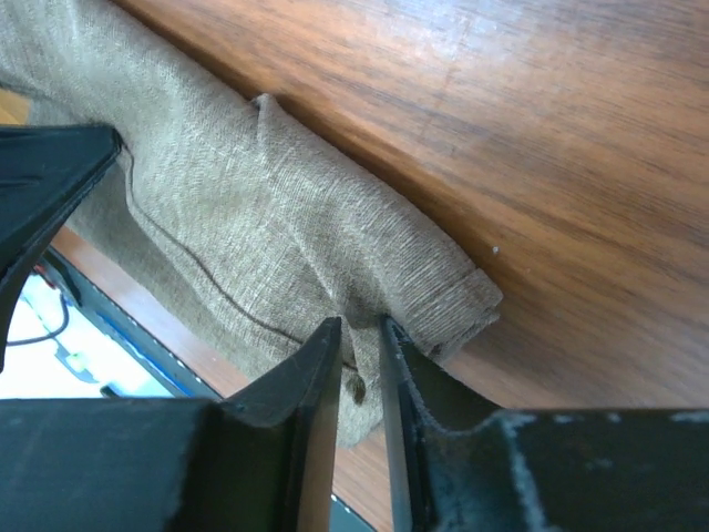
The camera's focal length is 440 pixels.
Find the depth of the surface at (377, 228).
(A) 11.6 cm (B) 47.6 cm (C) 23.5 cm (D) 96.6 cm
A
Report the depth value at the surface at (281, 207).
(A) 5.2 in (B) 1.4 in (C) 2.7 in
A
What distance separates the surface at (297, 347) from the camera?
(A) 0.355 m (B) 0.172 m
B
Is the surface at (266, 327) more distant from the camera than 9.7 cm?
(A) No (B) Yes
B
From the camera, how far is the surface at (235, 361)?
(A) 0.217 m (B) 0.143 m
A
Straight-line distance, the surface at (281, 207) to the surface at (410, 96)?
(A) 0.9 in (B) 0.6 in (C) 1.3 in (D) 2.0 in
D
